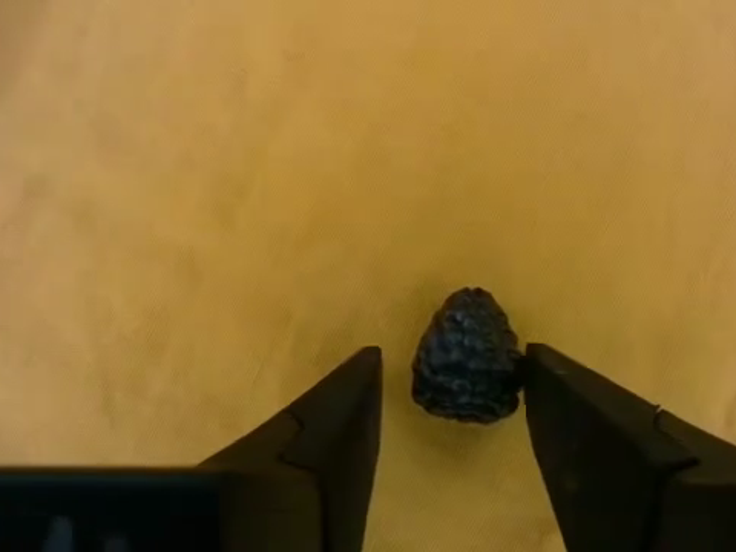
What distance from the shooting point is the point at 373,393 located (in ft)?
0.272

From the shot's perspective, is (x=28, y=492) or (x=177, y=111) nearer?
(x=28, y=492)

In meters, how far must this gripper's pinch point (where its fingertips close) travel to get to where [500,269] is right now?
0.026

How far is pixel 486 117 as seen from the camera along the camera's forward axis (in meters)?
0.114

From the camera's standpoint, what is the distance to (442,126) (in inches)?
4.49

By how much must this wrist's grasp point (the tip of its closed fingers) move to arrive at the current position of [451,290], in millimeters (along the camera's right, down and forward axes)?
(3, -17, 5)

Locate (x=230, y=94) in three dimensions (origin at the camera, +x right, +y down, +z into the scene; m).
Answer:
(-0.032, -0.042, 0.117)

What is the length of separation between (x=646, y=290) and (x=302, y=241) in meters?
0.080

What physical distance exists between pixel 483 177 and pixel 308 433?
73 millimetres

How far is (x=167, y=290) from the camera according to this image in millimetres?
116

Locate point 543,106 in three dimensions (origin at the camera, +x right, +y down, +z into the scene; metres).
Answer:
(0.041, -0.039, 0.113)

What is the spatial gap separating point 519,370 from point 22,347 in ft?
0.364

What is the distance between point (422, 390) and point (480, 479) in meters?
0.030

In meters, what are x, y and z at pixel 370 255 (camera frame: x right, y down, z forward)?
(0.001, -0.005, 0.114)

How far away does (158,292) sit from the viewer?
116mm

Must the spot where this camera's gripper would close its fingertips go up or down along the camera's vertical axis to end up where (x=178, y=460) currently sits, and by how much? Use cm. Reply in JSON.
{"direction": "down", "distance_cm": 2.2}

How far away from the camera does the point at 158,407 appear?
0.379 feet

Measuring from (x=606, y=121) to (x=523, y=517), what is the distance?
93mm

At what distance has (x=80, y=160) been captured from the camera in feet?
0.390

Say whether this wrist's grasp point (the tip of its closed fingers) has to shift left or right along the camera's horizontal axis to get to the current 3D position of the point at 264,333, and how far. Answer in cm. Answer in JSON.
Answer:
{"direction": "left", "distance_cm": 4.0}

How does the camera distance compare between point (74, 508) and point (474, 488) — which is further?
point (474, 488)

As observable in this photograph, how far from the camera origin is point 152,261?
0.383 ft

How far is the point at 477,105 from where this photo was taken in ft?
0.373

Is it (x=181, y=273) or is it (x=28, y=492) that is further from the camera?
(x=181, y=273)

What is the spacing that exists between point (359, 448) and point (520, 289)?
0.186ft
